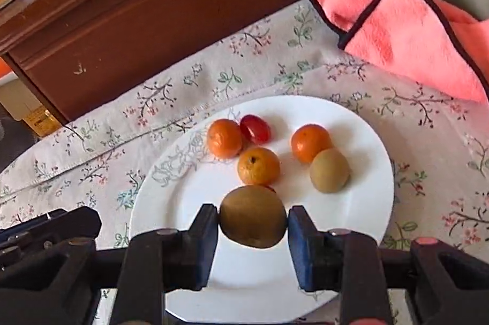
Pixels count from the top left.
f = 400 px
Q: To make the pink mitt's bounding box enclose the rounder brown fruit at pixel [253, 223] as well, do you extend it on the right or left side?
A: left
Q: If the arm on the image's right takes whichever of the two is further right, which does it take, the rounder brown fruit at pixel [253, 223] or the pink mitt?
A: the pink mitt
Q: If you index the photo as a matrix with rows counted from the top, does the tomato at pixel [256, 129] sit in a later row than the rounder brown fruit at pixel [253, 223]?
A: no
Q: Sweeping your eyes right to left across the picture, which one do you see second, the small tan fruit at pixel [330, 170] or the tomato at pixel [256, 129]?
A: the tomato
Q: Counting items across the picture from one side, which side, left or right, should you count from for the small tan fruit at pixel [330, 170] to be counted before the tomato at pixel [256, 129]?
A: right
